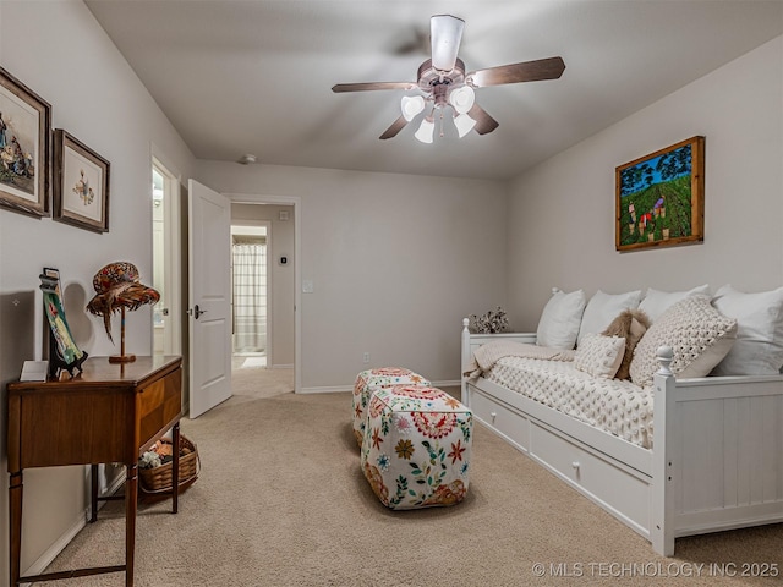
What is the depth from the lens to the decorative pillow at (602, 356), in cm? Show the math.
Edge pixels: (574, 356), (623, 355)
Real size across the line of sight ~ 28.7 cm
Size in pixels = sqrt((623 - 574)**2 + (356 - 355)**2) = 49 px
Focal length ~ 440 px
Depth = focal length * real size / size in pixels = 440 * 28.7 / 49 = 257.7 cm
